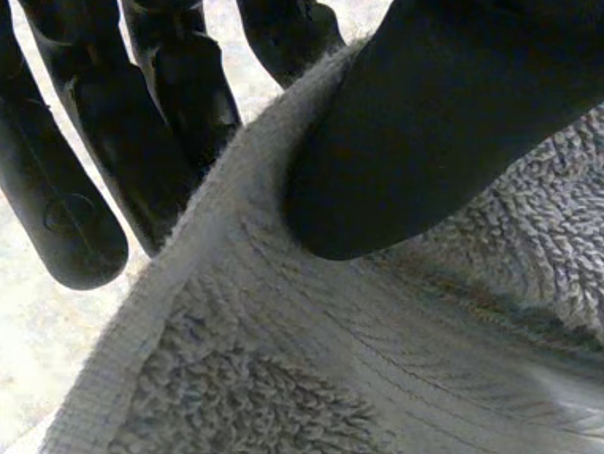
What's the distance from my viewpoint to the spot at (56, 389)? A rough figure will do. around 0.62 meters
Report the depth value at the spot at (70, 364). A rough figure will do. around 0.62 meters
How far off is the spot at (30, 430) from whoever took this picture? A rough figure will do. around 0.61 meters
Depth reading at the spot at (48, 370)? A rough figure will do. around 0.61 meters
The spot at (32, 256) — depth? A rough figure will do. around 0.60 meters
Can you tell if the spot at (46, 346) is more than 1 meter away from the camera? no
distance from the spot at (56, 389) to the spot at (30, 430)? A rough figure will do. around 0.05 meters
